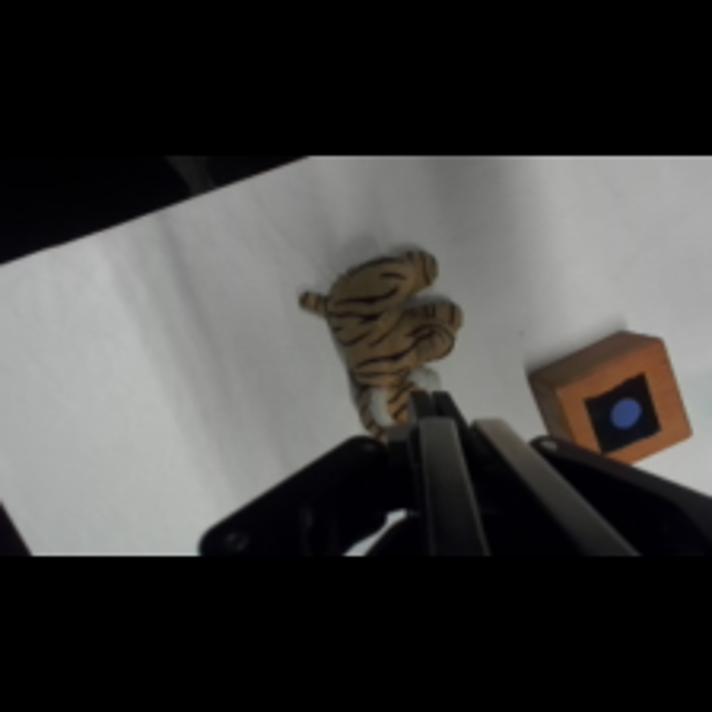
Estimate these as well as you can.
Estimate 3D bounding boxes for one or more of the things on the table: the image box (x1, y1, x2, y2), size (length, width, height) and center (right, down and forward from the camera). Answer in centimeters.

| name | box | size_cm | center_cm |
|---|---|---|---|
| tiger plush toy | [302, 251, 464, 439] | [10.8, 10.1, 6.4] | [3.0, -1.5, 27.4] |

